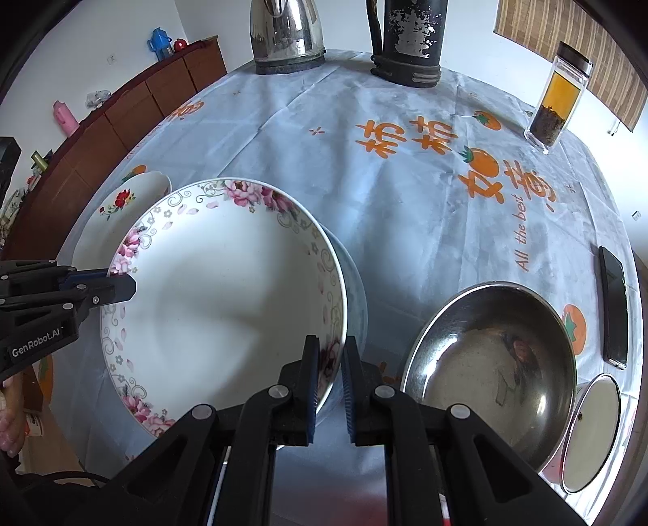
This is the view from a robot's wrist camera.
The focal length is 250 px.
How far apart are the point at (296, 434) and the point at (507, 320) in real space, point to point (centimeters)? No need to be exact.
13 cm
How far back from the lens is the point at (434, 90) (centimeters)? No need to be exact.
33 cm
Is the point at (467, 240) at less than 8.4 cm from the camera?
no
